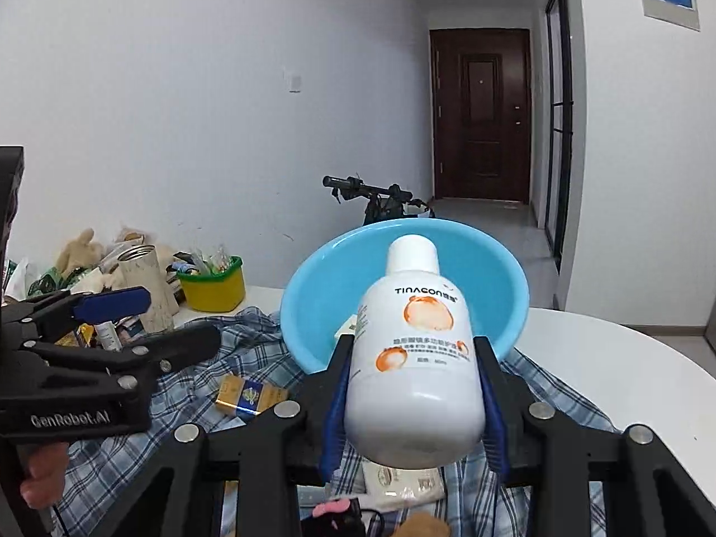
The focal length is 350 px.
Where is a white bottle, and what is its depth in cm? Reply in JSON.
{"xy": [416, 396], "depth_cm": 7.6}
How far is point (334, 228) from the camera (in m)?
1.508
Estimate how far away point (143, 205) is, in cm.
64.6
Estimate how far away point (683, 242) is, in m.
1.098
